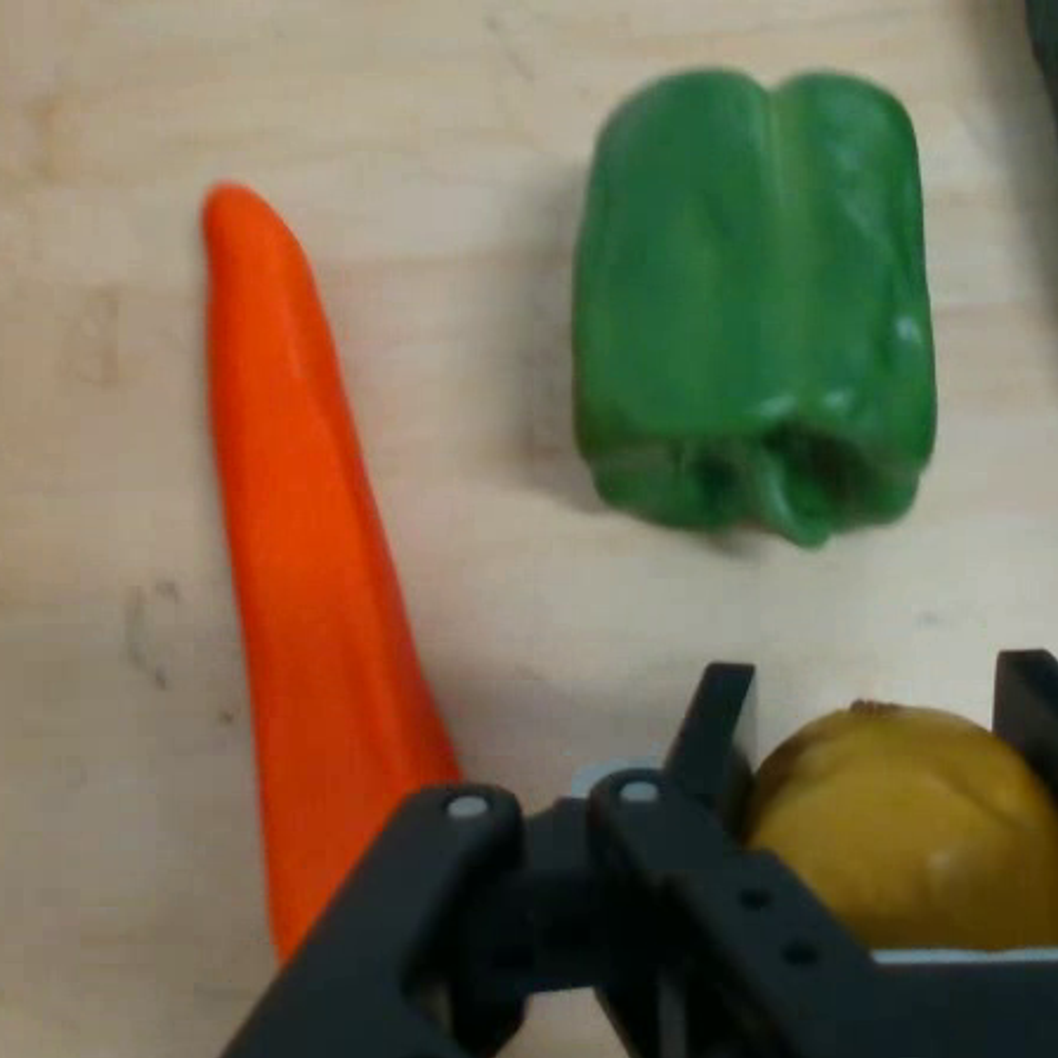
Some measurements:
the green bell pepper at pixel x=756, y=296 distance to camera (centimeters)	24.6
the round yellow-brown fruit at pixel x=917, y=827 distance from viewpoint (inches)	6.1
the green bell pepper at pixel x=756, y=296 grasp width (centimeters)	6.4
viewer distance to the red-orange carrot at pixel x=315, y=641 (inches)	10.2
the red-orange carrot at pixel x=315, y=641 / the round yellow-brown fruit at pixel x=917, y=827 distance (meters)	0.139
